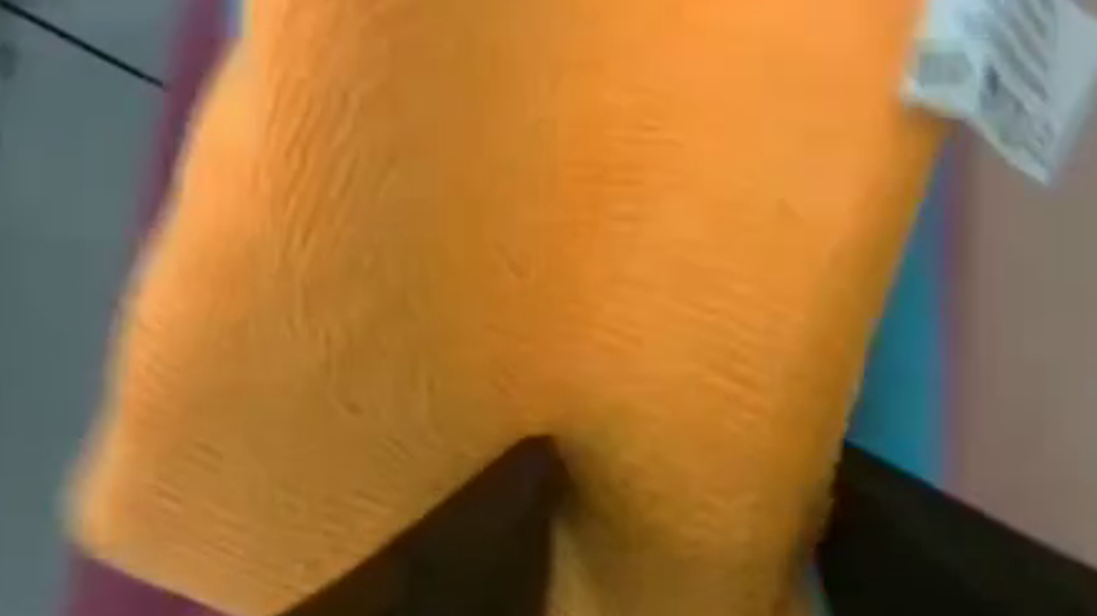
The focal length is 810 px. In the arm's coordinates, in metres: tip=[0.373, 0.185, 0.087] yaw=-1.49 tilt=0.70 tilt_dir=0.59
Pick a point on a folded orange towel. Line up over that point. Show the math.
Folded orange towel: pixel (552, 229)
Going straight down, the gripper lands at: (685, 476)
Error right in the image: about -0.009 m
Error up in the image: about 0.028 m
Image right, in the arm's axes = (cos(yaw), sin(yaw)) = (cos(-1.49), sin(-1.49)) = (0.081, -0.997)
Image up, in the arm's axes = (-sin(yaw), cos(yaw)) = (0.997, 0.081)
Move = error right * image right + error up * image up = -0.009 * (0.081, -0.997) + 0.028 * (0.997, 0.081) = (0.027, 0.011) m
Target = tip + move = (0.373, 0.185) + (0.027, 0.011) = (0.400, 0.196) m
Distance to move = sqrt(0.027^2 + 0.011^2) = 0.029 m
Lined up before moving (within 0.02 m)? 0.029 >= 0.02, so no
